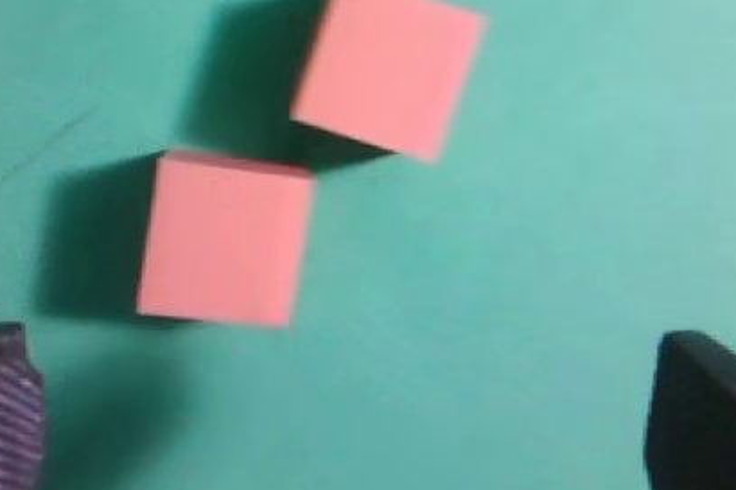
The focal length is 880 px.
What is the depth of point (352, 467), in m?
0.21
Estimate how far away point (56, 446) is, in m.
0.20
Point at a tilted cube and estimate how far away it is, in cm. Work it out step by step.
Location: (388, 63)
Endpoints: (316, 43), (462, 93)
Apparent size = √((462 - 316)² + (93 - 43)²) = 154 px
Physical size ≈ 3.0 cm
Distance from the camera = focal length · physical size / apparent size = 880 · 3.0 / 154 = 17.1 cm
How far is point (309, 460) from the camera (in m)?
0.21
